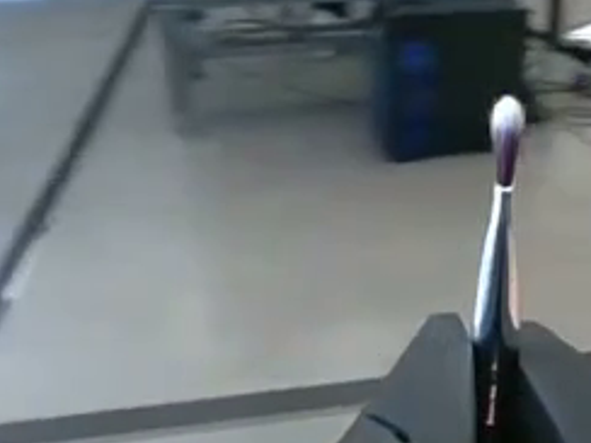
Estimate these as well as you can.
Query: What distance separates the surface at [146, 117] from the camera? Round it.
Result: Around 2.9 meters.
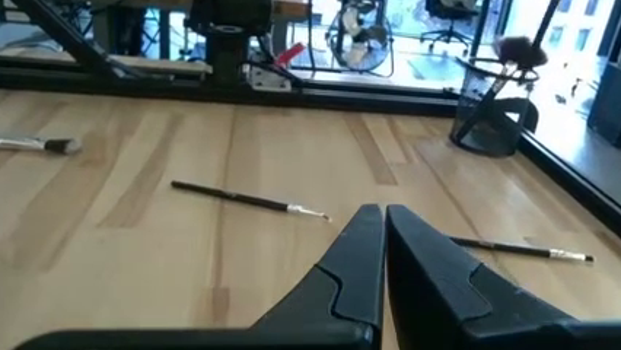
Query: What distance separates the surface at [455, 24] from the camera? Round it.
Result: Around 4.2 meters.
